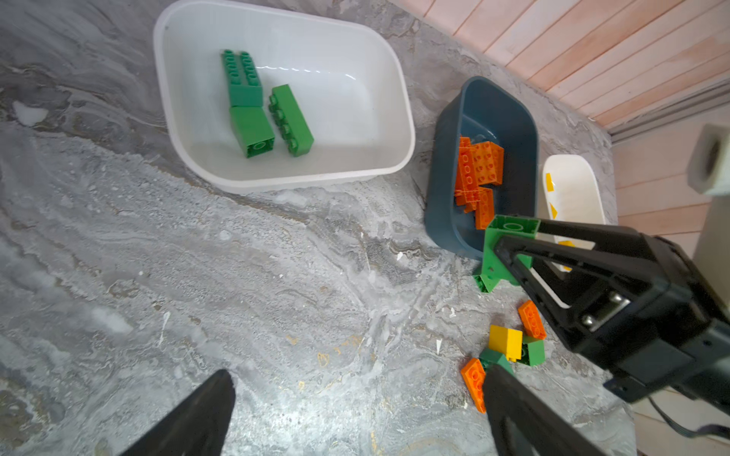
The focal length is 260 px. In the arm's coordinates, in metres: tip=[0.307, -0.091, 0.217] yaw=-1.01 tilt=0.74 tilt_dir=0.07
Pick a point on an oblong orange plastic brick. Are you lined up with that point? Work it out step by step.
Oblong orange plastic brick: pixel (472, 372)
Spot straight below the gripper: (279, 317)
Offset right in the image: about 0.270 m
Offset up in the image: about -0.086 m
Image right, in the arm's axes = (cos(yaw), sin(yaw)) = (cos(-1.01), sin(-1.01)) = (0.532, -0.847)
Image up, in the arm's axes = (-sin(yaw), cos(yaw)) = (0.847, 0.532)
Move = offset right * image right + offset up * image up = 0.270 * (0.532, -0.847) + (-0.086) * (0.847, 0.532) = (0.071, -0.274) m
New position = tip + move = (0.307, -0.091) + (0.071, -0.274) = (0.378, -0.365) m
Distance to move = sqrt(0.071^2 + (-0.274)^2) = 0.283 m
Lined up (within 0.02 m)? 0.283 >= 0.02, so no
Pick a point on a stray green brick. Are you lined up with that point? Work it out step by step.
Stray green brick: pixel (285, 110)
Spot straight below the gripper: (279, 317)
Offset right in the image: about -0.007 m (measured parallel to the ground, though from here the point appears right of the landing spot)
Offset up in the image: about 0.207 m
Image right, in the arm's axes = (cos(yaw), sin(yaw)) = (cos(-1.01), sin(-1.01)) = (0.532, -0.847)
Image up, in the arm's axes = (-sin(yaw), cos(yaw)) = (0.847, 0.532)
Move = offset right * image right + offset up * image up = -0.007 * (0.532, -0.847) + 0.207 * (0.847, 0.532) = (0.172, 0.116) m
New position = tip + move = (0.307, -0.091) + (0.172, 0.116) = (0.479, 0.025) m
Distance to move = sqrt(0.172^2 + 0.116^2) = 0.207 m
Lined up (within 0.02 m)? 0.207 >= 0.02, so no
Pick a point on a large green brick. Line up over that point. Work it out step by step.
Large green brick: pixel (242, 75)
Spot straight below the gripper: (279, 317)
Offset right in the image: about -0.051 m
Offset up in the image: about 0.227 m
Image right, in the arm's axes = (cos(yaw), sin(yaw)) = (cos(-1.01), sin(-1.01)) = (0.532, -0.847)
Image up, in the arm's axes = (-sin(yaw), cos(yaw)) = (0.847, 0.532)
Move = offset right * image right + offset up * image up = -0.051 * (0.532, -0.847) + 0.227 * (0.847, 0.532) = (0.165, 0.164) m
New position = tip + move = (0.307, -0.091) + (0.165, 0.164) = (0.472, 0.073) m
Distance to move = sqrt(0.165^2 + 0.164^2) = 0.233 m
Lined up already (within 0.02 m)? 0.233 >= 0.02, so no
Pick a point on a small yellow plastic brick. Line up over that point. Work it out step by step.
Small yellow plastic brick: pixel (505, 339)
Spot straight below the gripper: (279, 317)
Offset right in the image: about 0.322 m
Offset up in the image: about -0.044 m
Image right, in the arm's axes = (cos(yaw), sin(yaw)) = (cos(-1.01), sin(-1.01)) = (0.532, -0.847)
Image up, in the arm's axes = (-sin(yaw), cos(yaw)) = (0.847, 0.532)
Move = offset right * image right + offset up * image up = 0.322 * (0.532, -0.847) + (-0.044) * (0.847, 0.532) = (0.134, -0.296) m
New position = tip + move = (0.307, -0.091) + (0.134, -0.296) = (0.441, -0.387) m
Distance to move = sqrt(0.134^2 + (-0.296)^2) = 0.325 m
Lined up already (within 0.02 m)? 0.325 >= 0.02, so no
